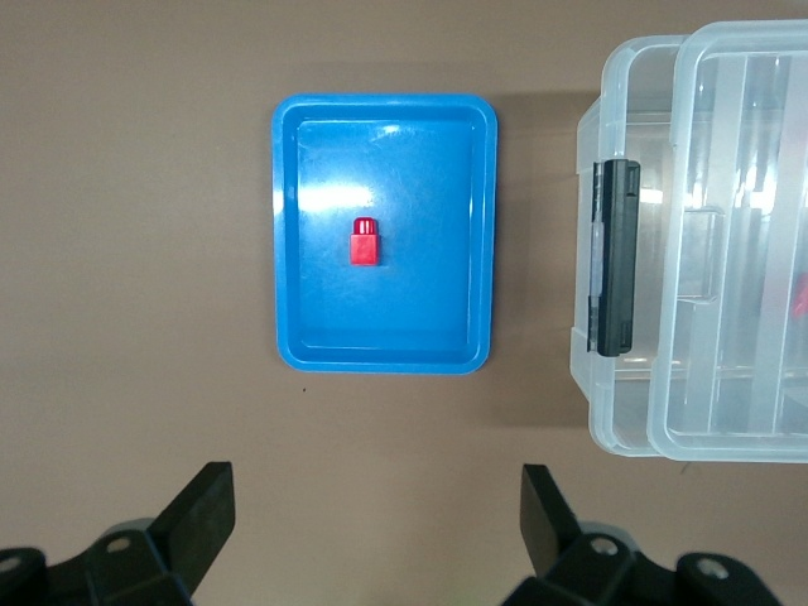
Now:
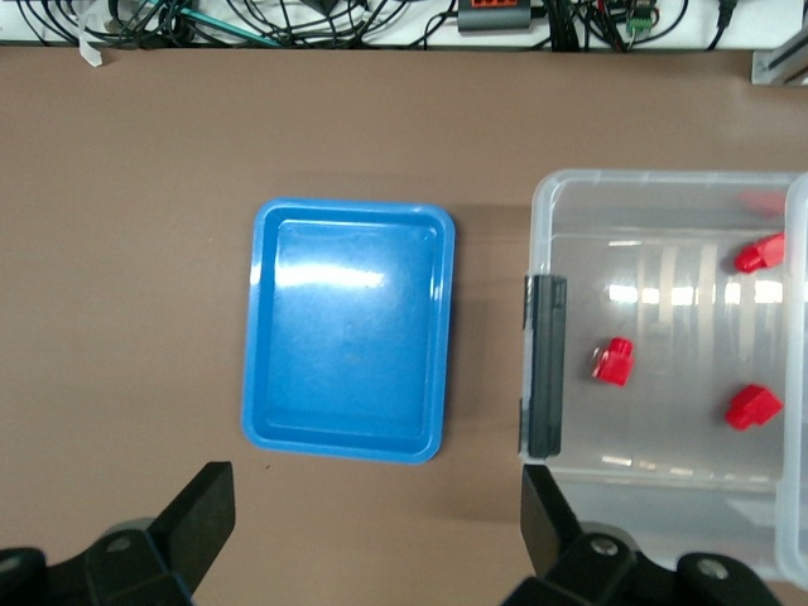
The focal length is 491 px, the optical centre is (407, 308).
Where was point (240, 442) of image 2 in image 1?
[277, 367]
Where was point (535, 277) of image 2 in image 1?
[607, 162]
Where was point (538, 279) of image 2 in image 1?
[611, 165]
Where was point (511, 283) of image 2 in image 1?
[556, 180]
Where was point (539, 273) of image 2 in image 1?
[613, 158]
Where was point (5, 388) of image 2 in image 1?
[11, 327]
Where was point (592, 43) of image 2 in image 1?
out of view
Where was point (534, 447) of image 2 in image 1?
[606, 345]
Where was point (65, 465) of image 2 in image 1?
[90, 402]
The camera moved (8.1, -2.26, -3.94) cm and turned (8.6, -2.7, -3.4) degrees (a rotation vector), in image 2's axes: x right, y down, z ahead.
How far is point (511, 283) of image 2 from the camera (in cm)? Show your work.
In image 1: (556, 180)
Lens distortion: small
Without the rotation = (556, 180) rotated by (-8.6, 2.7, 3.4) degrees = (583, 264)
Parallax in x = 583 − 511 = 72 px
Pixels from centre = 583 − 407 = 176 px
Depth = (focal length × move right − pixels from centre × move ahead) ÷ parallax = (491 × 8.1 − 176 × (-3.94)) ÷ 72 = (3977.1 − (-693.44)) ÷ 72 = 4670.54 ÷ 72 = 64.9 cm
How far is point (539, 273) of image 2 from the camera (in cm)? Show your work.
In image 1: (613, 158)
Lens distortion: small
Without the rotation = (613, 158) rotated by (-8.6, 2.7, 3.4) degrees = (640, 246)
Parallax in x = 640 − 539 = 101 px
Pixels from centre = 640 − 407 = 233 px
Depth = (focal length × move right − pixels from centre × move ahead) ÷ parallax = (491 × 8.1 − 233 × (-3.94)) ÷ 101 = (3977.1 − (-918.02)) ÷ 101 = 4895.12 ÷ 101 = 48.5 cm
